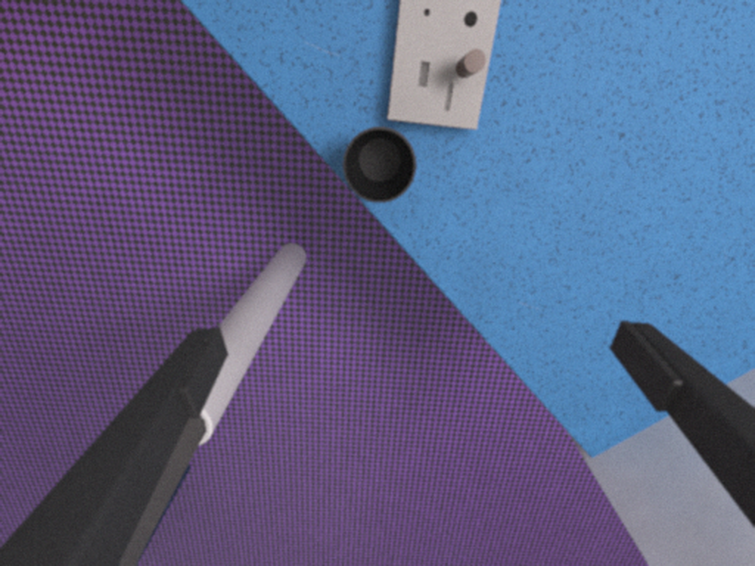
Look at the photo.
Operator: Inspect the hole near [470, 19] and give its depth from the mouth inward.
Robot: 0.7 inches
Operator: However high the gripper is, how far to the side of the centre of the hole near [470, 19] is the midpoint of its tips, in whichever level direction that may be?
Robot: 6.3 inches
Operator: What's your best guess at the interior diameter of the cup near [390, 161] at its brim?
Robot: 2.6 inches
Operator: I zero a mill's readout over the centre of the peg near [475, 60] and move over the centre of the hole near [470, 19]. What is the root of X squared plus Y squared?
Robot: 1.6 inches
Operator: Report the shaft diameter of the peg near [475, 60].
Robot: 0.7 inches
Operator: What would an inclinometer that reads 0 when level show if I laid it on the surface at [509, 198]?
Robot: 0 deg
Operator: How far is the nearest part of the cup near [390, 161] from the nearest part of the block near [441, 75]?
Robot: 0.5 inches
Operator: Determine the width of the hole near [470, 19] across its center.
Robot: 0.5 inches
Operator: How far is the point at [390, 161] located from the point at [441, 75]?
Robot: 3.9 inches
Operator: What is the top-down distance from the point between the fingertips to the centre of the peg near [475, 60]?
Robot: 5.0 inches
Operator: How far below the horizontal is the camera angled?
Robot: 68 deg
